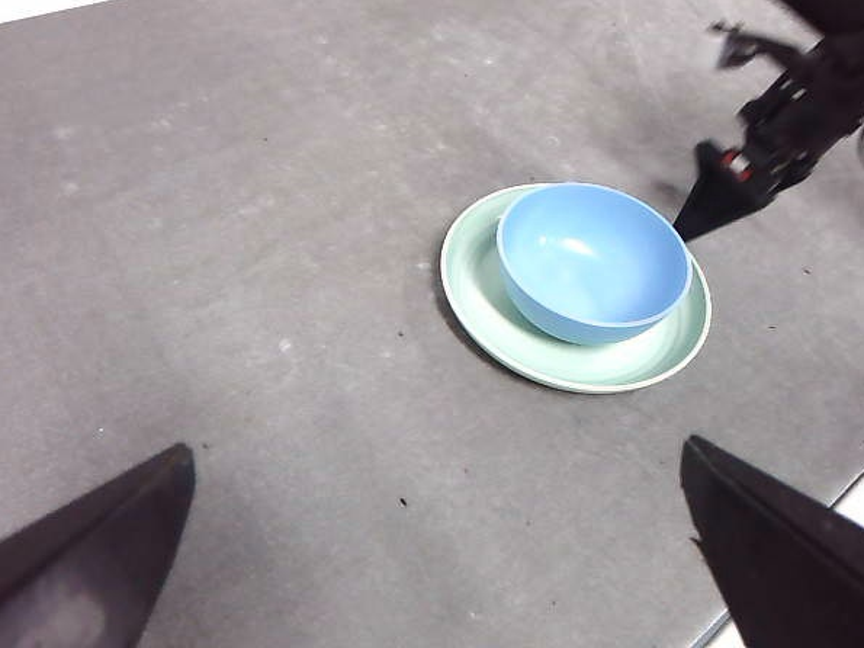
### Project the fingertip-to-plate at pixel (474, 262) vector onto the approach axis: how long is it?
37.9 centimetres in the pointing direction.

### The gripper tips — how far from the bowl at pixel (593, 262)?
Looks like 41.6 centimetres.

### Would you need to slide right to line up with the plate at pixel (474, 262)? Answer yes or no.
Yes

